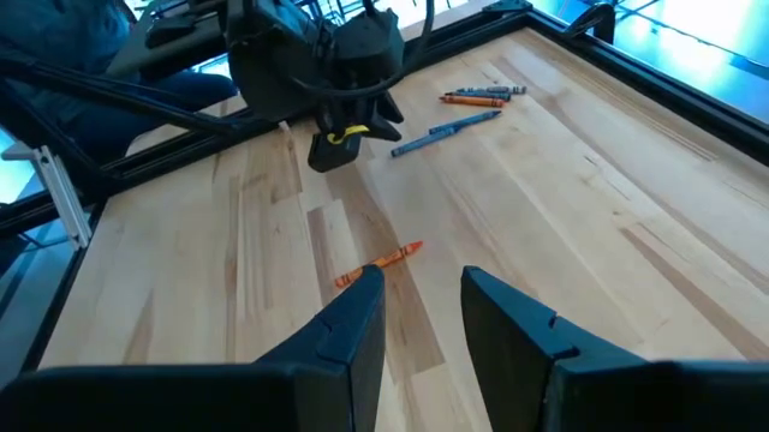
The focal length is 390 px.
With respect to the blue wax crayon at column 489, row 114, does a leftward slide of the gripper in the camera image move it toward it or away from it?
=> Away from it.
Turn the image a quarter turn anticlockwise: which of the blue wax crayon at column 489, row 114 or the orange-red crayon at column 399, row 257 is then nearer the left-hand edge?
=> The blue wax crayon.
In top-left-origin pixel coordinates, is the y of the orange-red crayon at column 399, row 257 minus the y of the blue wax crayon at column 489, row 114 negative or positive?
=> Positive.
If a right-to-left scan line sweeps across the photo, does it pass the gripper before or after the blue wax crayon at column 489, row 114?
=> After.
